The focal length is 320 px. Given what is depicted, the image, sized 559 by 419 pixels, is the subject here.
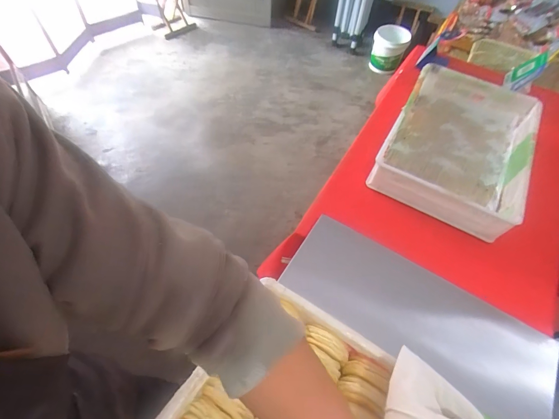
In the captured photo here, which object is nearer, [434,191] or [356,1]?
[434,191]

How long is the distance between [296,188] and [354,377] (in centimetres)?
143.3

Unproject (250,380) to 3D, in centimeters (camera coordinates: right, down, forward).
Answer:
(-2.6, 15.3, 28.1)

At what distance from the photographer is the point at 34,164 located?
20.1 centimetres

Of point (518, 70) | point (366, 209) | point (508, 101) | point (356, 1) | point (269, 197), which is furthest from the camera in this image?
point (356, 1)

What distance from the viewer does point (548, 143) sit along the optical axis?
1419 mm

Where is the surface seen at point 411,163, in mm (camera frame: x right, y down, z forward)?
(459, -161, 1097)

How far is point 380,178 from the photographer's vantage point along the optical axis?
0.964 metres

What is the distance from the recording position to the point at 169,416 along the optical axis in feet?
1.621

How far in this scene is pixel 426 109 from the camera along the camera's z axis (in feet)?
4.038

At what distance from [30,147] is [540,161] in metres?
1.838

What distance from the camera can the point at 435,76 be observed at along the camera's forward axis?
3.898 ft

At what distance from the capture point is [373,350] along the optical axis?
561 mm

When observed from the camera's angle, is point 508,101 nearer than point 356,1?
Yes

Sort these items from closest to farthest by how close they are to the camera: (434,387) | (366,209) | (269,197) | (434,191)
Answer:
1. (434,387)
2. (434,191)
3. (366,209)
4. (269,197)

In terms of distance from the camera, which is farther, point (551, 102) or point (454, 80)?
point (551, 102)

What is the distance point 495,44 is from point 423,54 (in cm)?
34.9

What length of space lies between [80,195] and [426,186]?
2.945 feet

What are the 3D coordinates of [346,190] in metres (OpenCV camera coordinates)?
(0.223, -0.063, 1.053)

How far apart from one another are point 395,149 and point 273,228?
2.836 feet

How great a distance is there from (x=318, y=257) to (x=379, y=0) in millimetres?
2184

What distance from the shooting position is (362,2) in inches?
94.52

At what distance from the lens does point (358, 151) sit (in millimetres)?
1030
